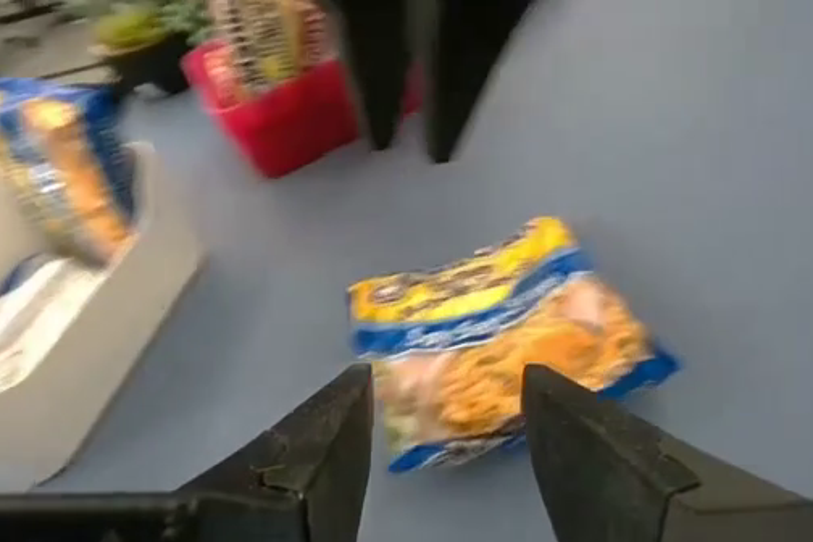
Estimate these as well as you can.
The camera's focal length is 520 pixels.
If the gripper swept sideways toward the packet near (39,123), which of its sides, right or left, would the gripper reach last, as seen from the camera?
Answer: left
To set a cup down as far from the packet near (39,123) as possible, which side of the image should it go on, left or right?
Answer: right
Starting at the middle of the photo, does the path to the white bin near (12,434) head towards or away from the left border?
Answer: towards
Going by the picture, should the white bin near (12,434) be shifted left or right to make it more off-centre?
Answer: left
